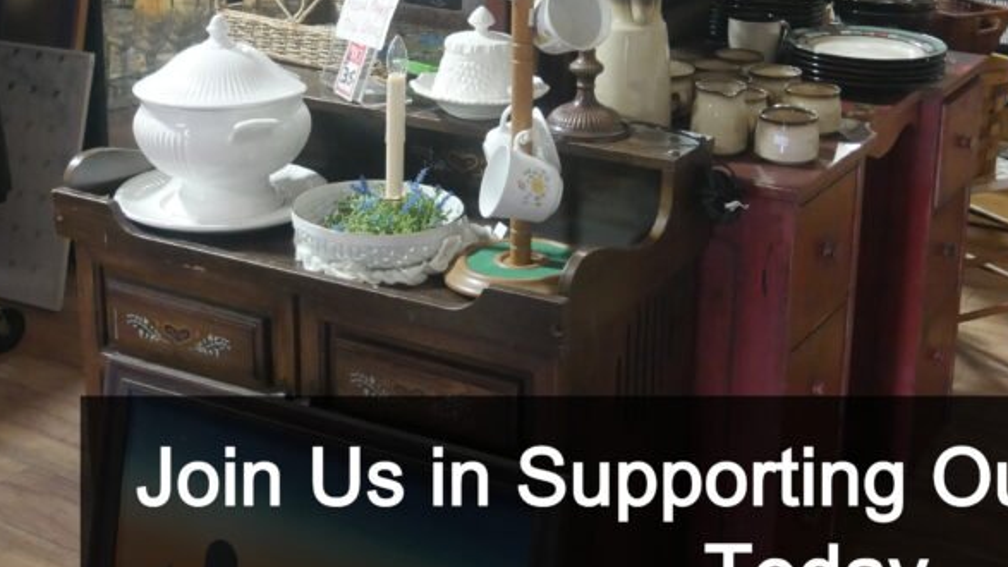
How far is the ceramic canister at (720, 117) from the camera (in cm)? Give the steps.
Opposite edges: (720, 78), (720, 155)
Physical span ~ 11.9 cm
Span in the image = 155 - 78 = 77 px
Focal length ~ 1440 px
Distance = focal length * physical span / span in the image = 1440 * 11.9 / 77 = 222.5 cm
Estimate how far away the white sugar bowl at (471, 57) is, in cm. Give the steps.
Opposite edges: (478, 6), (478, 106)
Physical span ~ 14.9 cm
Span in the image = 106 - 6 = 100 px
Distance = focal length * physical span / span in the image = 1440 * 14.9 / 100 = 214.6 cm
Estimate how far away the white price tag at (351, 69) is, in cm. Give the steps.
Opposite edges: (363, 43), (342, 100)
Physical span ~ 9.1 cm
Span in the image = sqrt((363 - 342)**2 + (100 - 43)**2) = 61 px
Distance = focal length * physical span / span in the image = 1440 * 9.1 / 61 = 214.8 cm
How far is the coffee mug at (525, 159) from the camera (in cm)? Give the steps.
Opposite edges: (534, 108), (534, 224)
Physical span ~ 15.0 cm
Span in the image = 224 - 108 = 116 px
Distance = focal length * physical span / span in the image = 1440 * 15.0 / 116 = 186.2 cm
